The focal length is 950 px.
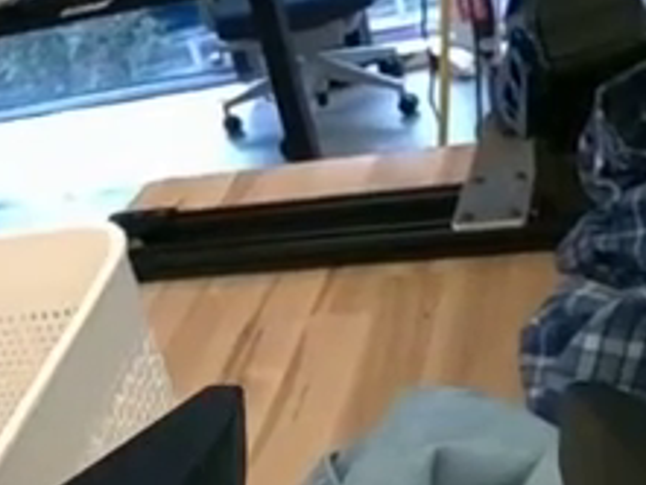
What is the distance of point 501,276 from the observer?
2.009 ft

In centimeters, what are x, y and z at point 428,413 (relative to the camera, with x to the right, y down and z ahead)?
(3.9, 6.4, 35.2)

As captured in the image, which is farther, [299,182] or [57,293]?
[299,182]

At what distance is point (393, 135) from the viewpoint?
9.673 feet

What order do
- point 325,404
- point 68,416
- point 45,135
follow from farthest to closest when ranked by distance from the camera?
1. point 45,135
2. point 325,404
3. point 68,416

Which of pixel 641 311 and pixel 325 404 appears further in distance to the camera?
pixel 325 404

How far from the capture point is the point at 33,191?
3.27 m

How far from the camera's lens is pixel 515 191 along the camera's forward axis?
65.9 cm

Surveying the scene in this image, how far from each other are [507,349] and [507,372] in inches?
0.86

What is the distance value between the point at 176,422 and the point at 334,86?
3289 mm

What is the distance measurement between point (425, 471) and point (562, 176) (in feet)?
1.22

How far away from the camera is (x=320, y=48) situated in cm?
325.1

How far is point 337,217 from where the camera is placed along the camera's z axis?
0.72 metres

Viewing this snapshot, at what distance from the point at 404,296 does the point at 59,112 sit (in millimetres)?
3373

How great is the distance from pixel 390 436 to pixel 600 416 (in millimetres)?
259

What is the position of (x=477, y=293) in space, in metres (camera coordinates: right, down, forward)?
(0.098, 0.033, 0.602)

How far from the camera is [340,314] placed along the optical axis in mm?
621

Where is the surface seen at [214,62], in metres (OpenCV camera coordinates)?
(-0.400, -0.659, 3.507)

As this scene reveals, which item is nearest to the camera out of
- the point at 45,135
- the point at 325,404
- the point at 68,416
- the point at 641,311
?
the point at 68,416

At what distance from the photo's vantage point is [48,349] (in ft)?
0.94

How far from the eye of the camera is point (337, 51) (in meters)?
3.32

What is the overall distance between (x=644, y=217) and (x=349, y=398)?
0.20 m

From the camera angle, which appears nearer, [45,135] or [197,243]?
[197,243]
